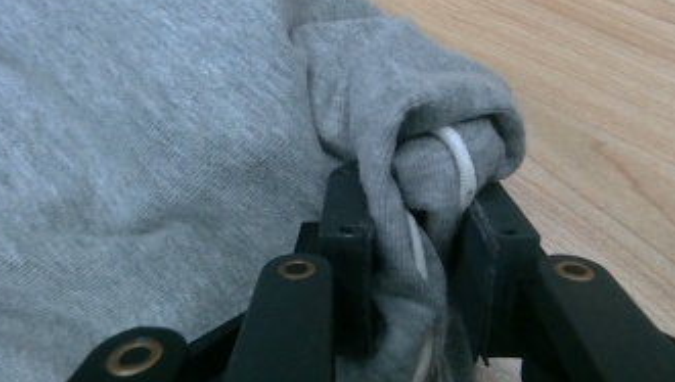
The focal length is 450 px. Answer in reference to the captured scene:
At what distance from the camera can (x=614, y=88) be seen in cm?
13.1

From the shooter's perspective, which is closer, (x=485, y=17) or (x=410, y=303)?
(x=410, y=303)

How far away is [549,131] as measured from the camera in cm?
13.0

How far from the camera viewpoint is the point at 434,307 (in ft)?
0.251

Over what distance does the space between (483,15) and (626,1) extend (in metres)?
0.049

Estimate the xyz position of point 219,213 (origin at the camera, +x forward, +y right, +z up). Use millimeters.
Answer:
(98, -25, -5)

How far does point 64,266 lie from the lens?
9.9 cm

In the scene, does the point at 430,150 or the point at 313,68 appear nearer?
the point at 430,150

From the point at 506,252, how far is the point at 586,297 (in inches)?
0.51

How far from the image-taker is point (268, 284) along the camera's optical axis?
0.065m

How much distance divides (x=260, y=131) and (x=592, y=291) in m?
0.069

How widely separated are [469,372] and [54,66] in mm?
123

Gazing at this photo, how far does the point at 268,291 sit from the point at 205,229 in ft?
0.132

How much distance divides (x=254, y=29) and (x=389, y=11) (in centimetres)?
6.2

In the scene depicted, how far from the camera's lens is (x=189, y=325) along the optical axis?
94 mm

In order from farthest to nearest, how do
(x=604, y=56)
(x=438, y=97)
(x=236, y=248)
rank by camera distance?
1. (x=604, y=56)
2. (x=236, y=248)
3. (x=438, y=97)

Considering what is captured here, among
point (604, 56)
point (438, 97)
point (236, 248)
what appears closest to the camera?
point (438, 97)

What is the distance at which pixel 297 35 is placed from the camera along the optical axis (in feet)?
0.354

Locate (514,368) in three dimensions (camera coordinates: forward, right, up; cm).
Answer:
(10.8, 4.4, -4.4)

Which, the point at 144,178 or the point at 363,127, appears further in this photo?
the point at 144,178

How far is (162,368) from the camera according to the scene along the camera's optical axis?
5.5 centimetres

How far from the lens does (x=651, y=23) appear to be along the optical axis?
0.136 metres

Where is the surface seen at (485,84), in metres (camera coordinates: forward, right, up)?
(0.079, 0.027, 0.019)
